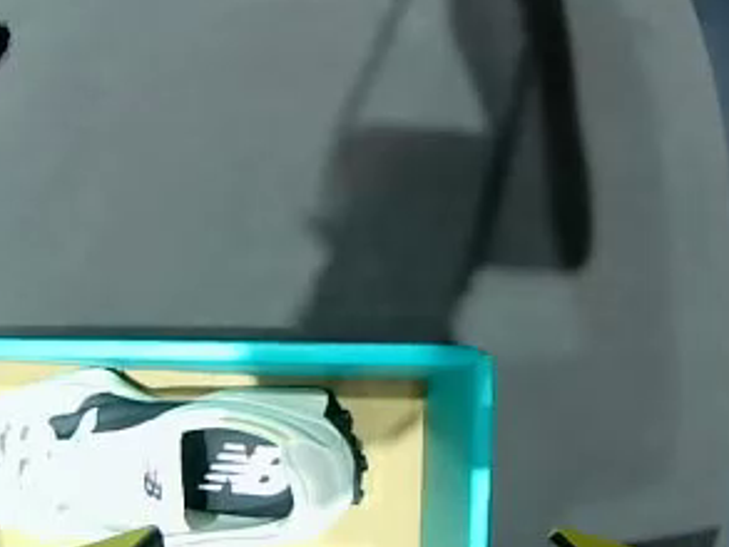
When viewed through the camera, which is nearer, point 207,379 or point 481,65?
point 207,379

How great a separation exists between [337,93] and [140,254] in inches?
7.32

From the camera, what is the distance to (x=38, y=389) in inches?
11.43

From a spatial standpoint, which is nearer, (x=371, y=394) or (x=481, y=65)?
(x=371, y=394)

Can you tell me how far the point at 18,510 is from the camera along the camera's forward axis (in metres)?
0.249

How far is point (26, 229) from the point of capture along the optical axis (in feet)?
1.179

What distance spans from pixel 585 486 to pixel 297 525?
232 mm

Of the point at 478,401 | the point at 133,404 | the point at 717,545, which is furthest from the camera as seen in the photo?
the point at 717,545

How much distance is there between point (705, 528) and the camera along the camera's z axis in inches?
13.64

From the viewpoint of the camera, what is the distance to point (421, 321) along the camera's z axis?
14.18 inches

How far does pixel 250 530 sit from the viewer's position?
0.242m

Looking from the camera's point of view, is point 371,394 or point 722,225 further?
point 722,225

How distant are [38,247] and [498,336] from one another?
0.357m

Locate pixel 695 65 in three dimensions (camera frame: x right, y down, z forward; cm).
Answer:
(30.9, -21.2, 40.5)

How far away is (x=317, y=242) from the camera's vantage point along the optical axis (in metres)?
0.365

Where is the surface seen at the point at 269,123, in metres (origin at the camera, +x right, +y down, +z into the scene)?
(-0.069, -0.113, 0.376)

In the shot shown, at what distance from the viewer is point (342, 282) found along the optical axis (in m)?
0.362

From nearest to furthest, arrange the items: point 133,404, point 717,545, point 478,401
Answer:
point 478,401
point 133,404
point 717,545

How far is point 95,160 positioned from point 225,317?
0.167m

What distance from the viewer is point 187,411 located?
0.847ft

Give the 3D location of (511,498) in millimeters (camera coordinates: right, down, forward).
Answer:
(106, 160, 345)

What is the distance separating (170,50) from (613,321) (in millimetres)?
407

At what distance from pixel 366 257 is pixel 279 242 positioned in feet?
0.201
